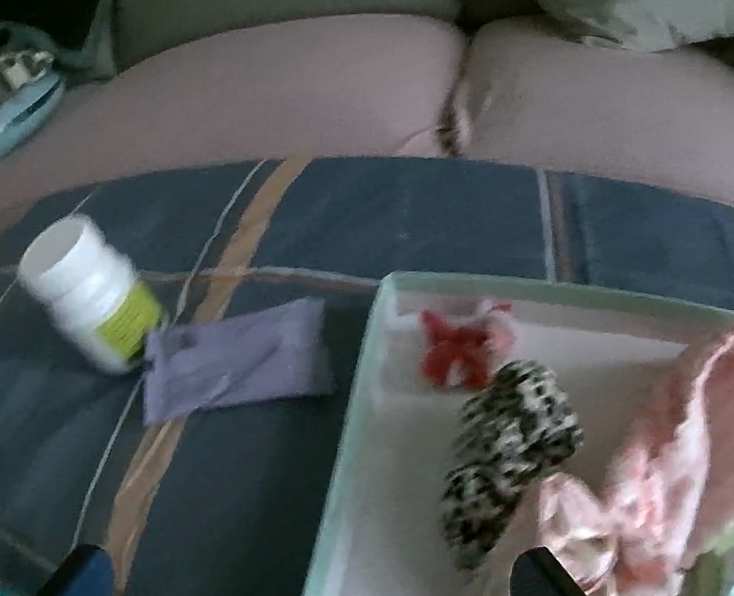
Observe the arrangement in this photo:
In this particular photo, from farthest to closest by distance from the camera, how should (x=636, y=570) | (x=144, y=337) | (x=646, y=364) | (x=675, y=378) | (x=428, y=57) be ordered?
(x=428, y=57) → (x=144, y=337) → (x=646, y=364) → (x=675, y=378) → (x=636, y=570)

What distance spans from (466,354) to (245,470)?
4.75 inches

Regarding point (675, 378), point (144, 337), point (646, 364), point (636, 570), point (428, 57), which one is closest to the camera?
point (636, 570)

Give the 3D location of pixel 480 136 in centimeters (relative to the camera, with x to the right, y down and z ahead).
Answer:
(11.1, -16.0, 44.1)

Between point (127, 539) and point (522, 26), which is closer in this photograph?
point (127, 539)

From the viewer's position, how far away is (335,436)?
22.4cm

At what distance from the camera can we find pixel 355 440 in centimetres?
19.5

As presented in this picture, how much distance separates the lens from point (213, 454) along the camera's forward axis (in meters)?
0.225

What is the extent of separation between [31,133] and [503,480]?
1014mm

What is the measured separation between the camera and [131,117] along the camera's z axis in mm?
604

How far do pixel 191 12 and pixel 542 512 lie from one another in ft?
3.476

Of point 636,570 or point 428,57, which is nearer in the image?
point 636,570

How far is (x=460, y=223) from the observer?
313 millimetres

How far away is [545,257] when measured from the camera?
285mm

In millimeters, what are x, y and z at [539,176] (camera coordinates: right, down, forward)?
(132, -98, 346)

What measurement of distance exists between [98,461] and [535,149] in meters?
0.416

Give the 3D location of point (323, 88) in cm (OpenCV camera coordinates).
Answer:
(-4.4, -25.3, 53.5)

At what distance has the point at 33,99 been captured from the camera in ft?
2.435

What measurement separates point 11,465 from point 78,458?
0.062 m

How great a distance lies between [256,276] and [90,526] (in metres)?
0.182

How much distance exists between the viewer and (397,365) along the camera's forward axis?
24.3 centimetres

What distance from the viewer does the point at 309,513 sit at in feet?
0.653

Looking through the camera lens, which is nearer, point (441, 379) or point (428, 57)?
point (441, 379)
